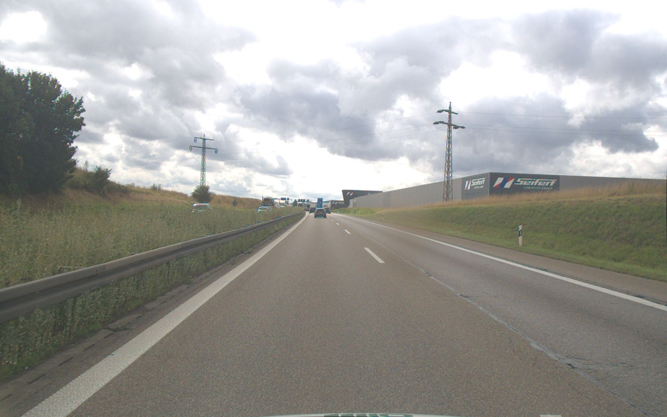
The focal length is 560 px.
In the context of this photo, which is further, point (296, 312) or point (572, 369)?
point (296, 312)

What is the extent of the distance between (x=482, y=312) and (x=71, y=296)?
18.4 ft

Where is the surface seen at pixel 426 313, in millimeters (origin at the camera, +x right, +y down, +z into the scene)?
(1292, 1533, 8320)

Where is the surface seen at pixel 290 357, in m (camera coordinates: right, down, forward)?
(-0.51, 1.51, 5.84)

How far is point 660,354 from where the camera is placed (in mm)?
6090

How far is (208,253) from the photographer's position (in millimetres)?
13821

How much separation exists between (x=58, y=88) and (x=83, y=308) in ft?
135

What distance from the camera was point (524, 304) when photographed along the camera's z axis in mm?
9132

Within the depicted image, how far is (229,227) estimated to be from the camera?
17.6 meters

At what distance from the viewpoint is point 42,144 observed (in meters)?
39.8

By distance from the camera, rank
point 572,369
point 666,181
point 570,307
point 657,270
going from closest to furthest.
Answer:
1. point 572,369
2. point 570,307
3. point 657,270
4. point 666,181

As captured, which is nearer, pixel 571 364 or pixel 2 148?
pixel 571 364

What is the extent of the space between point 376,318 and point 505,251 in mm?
14929

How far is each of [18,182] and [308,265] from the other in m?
32.8

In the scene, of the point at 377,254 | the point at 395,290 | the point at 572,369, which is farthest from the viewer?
the point at 377,254

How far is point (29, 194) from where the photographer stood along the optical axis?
4082 centimetres

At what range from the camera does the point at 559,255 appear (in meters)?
19.4

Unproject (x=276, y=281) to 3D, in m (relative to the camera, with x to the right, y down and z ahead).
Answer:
(-1.30, 1.51, 11.55)

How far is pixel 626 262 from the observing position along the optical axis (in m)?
16.3

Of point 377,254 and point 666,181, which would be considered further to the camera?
point 666,181

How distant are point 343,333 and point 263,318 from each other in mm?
1407

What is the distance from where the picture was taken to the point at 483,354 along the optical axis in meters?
5.97

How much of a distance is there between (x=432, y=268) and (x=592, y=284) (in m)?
3.85
